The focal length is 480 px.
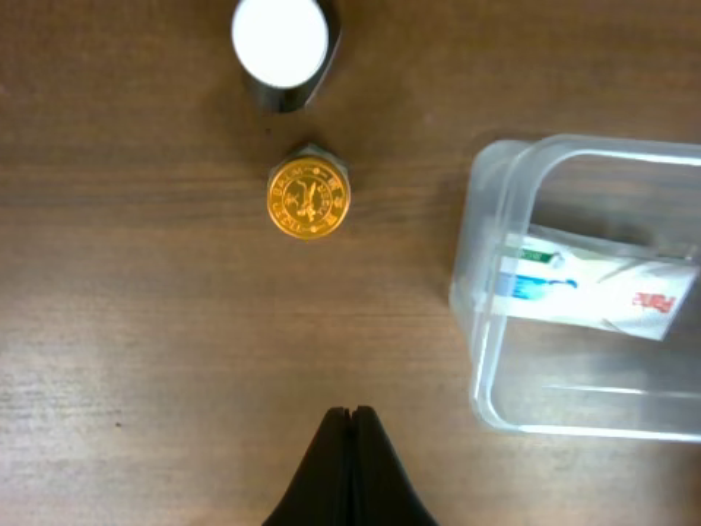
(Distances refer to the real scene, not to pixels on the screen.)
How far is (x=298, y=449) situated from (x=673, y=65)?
33.3cm

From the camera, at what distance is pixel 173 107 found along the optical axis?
0.256 m

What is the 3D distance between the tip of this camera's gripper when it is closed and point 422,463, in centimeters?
27.8

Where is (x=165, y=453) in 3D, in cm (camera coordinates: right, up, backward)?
(-12.9, -13.4, -33.2)

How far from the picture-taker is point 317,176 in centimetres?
22.0

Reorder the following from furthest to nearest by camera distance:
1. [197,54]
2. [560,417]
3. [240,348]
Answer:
[240,348] → [197,54] → [560,417]

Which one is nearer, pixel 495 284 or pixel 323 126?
pixel 495 284

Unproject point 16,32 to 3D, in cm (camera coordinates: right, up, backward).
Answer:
(-17.0, 11.7, -24.2)

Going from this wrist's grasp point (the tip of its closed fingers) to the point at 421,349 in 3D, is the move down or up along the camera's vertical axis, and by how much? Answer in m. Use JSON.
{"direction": "down", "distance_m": 0.023}

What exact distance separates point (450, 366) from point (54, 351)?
0.257 meters

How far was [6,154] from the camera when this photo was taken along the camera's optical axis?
0.858ft

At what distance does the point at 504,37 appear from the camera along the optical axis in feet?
0.820

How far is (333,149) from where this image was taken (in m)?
0.267

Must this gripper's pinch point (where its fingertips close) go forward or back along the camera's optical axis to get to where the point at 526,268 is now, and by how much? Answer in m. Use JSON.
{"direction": "forward", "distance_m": 0.161}

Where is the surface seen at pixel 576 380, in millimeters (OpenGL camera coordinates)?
(156, -82, -325)

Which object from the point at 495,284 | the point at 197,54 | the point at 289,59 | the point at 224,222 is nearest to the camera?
the point at 289,59

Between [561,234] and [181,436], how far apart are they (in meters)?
0.280

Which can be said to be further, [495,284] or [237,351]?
[237,351]

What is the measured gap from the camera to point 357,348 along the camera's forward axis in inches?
12.19

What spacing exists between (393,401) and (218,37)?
0.808 feet

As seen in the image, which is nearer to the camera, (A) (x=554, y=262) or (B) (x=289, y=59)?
(B) (x=289, y=59)

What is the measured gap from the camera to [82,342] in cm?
30.1

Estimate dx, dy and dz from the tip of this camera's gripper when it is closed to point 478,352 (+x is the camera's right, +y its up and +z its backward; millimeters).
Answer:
(58, -7, -118)

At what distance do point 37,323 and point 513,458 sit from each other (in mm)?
337

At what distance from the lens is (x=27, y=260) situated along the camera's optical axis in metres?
0.282

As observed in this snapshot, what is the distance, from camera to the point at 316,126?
26.2 centimetres

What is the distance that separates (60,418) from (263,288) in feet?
0.557
